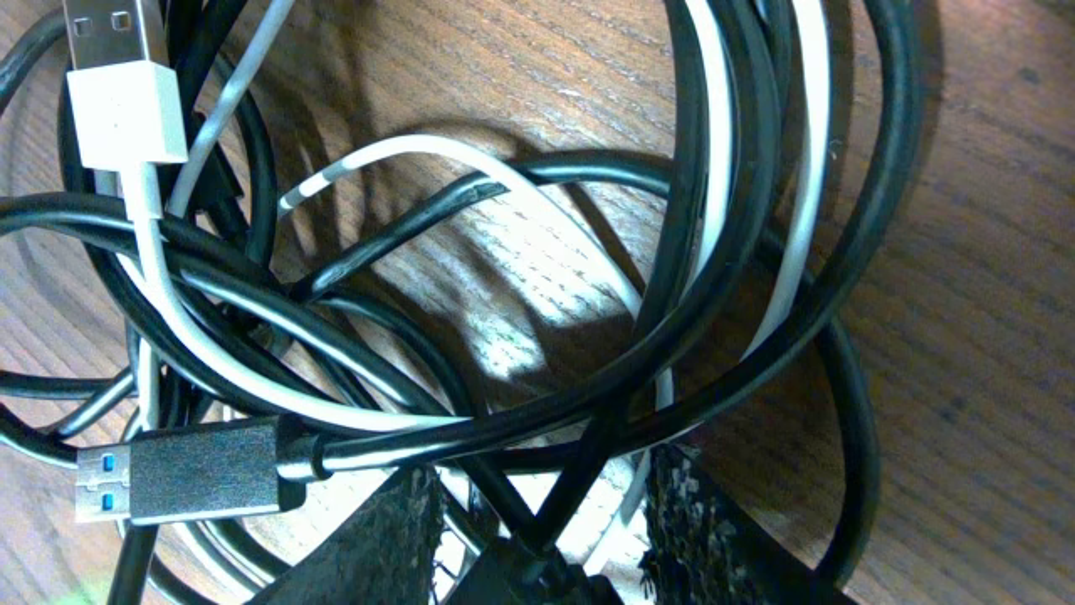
(1) Determine the physical width of the dark grey USB plug @ (192, 473).
Solution: 0.6 inches.
(2) At what distance from the camera does the dark grey USB plug @ (192, 473) appear?
Solution: 3.5 inches.
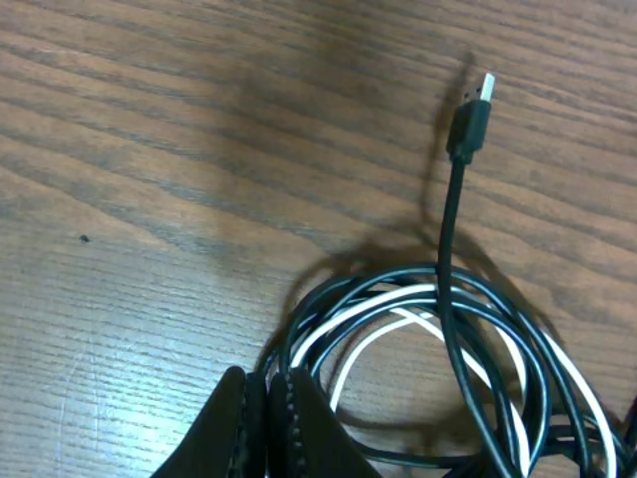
(3) Determine the physical width of the black USB plug @ (467, 133).
Solution: 0.5 inches.
(4) At what distance from the camera does the black USB plug @ (467, 133) appear?
Solution: 6.2 inches.
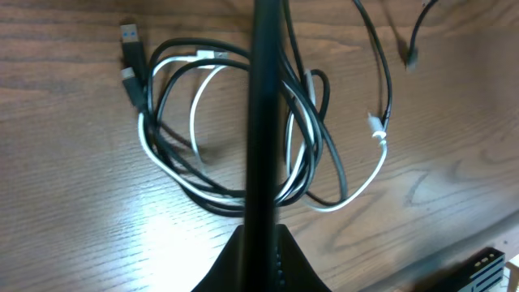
(5) At what distance from the camera does the black USB plug @ (134, 56) appear?
Solution: 7.9 inches.
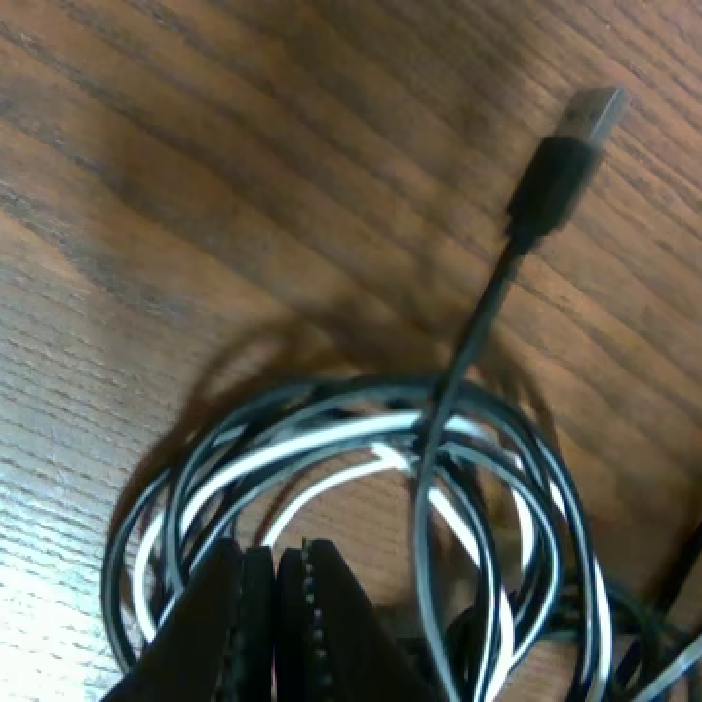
(6) At what distance from the camera does the black USB plug @ (554, 176) appear?
Solution: 6.7 inches.
